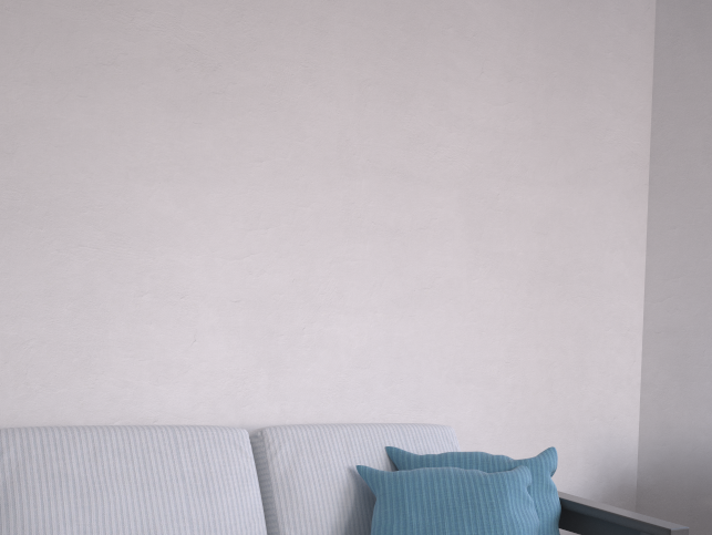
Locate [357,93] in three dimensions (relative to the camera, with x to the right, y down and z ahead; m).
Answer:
(0.00, -0.48, 2.77)

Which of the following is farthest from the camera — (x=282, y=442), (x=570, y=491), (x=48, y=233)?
(x=570, y=491)

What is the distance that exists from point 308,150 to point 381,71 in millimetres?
354

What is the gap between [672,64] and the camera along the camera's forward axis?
3620 millimetres

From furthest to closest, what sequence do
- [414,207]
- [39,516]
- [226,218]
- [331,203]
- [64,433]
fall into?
[414,207]
[331,203]
[226,218]
[64,433]
[39,516]

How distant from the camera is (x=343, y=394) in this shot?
271cm

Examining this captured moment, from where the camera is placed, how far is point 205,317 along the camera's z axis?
96.1 inches

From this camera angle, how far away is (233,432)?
7.43 feet

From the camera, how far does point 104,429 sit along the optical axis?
6.77ft

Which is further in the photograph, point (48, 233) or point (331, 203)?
point (331, 203)

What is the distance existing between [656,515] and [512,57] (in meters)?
1.66

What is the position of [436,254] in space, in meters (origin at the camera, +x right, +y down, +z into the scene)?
(0.24, -0.04, 2.94)

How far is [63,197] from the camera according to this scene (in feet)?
7.28

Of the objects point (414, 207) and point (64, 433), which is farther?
point (414, 207)

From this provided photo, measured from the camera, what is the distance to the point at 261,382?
254cm

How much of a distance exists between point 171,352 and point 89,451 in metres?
0.42

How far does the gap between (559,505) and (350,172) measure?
3.42 feet

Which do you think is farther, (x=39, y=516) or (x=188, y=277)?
(x=188, y=277)

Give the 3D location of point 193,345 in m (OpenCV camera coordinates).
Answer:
(-0.41, 0.19, 2.42)

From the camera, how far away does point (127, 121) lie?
7.64ft

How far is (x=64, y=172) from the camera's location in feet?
7.29

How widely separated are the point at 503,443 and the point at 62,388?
4.82 ft

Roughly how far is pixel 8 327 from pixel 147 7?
33.2 inches
